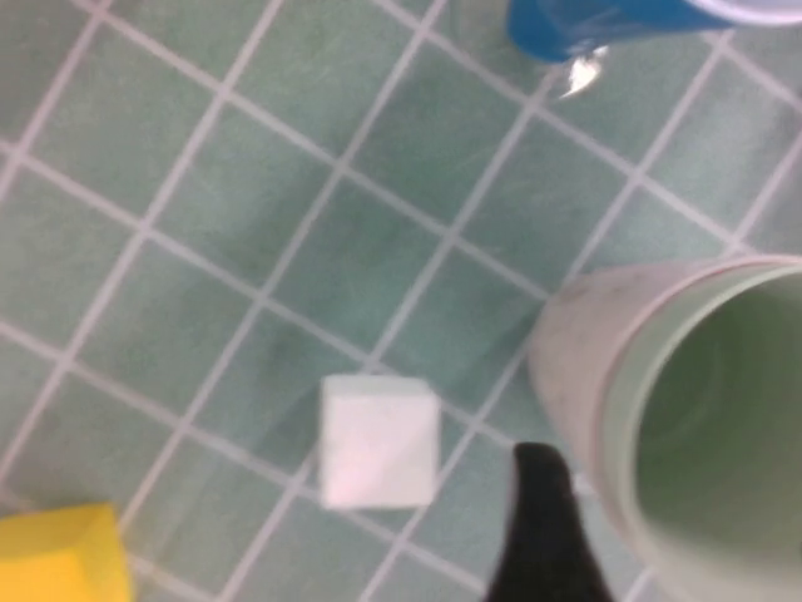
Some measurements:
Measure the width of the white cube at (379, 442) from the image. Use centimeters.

3.5 centimeters

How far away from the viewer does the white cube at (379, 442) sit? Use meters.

0.222 meters

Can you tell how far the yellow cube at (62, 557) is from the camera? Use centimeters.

20.9 centimeters

